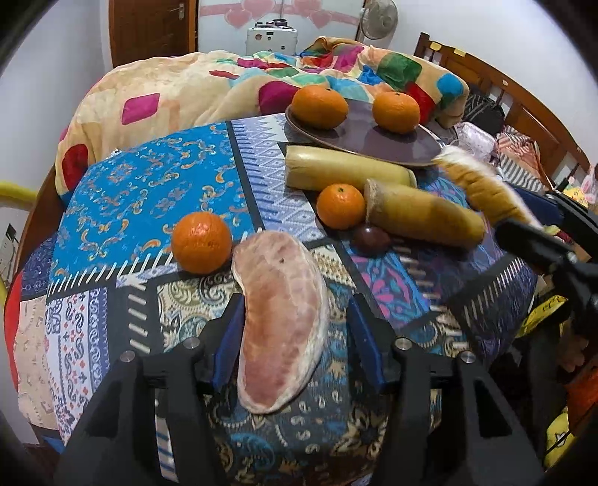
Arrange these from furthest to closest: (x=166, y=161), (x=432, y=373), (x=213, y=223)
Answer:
(x=166, y=161) > (x=213, y=223) > (x=432, y=373)

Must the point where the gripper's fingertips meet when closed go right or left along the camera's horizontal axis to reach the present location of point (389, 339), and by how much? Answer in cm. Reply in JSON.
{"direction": "right", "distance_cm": 3.5}

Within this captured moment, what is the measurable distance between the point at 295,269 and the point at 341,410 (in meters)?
0.077

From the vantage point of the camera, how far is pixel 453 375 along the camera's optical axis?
0.058m

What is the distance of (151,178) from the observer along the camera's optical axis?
18.1cm

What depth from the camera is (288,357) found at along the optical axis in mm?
89

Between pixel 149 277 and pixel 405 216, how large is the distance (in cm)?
17.2

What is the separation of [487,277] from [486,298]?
2.3 centimetres

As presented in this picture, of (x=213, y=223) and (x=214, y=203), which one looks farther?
(x=214, y=203)

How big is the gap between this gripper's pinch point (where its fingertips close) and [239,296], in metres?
0.037

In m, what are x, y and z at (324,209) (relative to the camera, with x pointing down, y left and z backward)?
(-0.021, -0.017, -0.152)

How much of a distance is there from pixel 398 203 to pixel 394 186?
0.044 ft

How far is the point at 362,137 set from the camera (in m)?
0.249

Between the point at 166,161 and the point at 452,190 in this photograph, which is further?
the point at 452,190

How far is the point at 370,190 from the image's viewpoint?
141 millimetres

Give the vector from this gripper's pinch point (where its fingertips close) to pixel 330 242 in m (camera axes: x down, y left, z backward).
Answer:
(-0.034, -0.021, -0.024)

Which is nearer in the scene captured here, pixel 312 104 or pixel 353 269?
pixel 353 269

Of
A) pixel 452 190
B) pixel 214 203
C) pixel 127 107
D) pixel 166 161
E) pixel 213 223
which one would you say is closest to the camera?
pixel 213 223

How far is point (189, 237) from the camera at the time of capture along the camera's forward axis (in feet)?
0.380

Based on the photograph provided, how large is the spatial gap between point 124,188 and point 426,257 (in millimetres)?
272

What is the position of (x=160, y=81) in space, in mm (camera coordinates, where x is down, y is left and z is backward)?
(-404, 352, -396)

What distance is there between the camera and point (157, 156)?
20.1 cm

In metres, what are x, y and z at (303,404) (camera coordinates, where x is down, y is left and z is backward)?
(0.079, -0.002, -0.091)

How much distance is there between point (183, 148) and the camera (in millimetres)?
212

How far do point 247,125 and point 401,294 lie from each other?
24.3cm

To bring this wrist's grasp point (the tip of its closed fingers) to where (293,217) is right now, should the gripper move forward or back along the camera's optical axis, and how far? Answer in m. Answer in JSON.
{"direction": "forward", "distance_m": 0.035}

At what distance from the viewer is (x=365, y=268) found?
0.144 meters
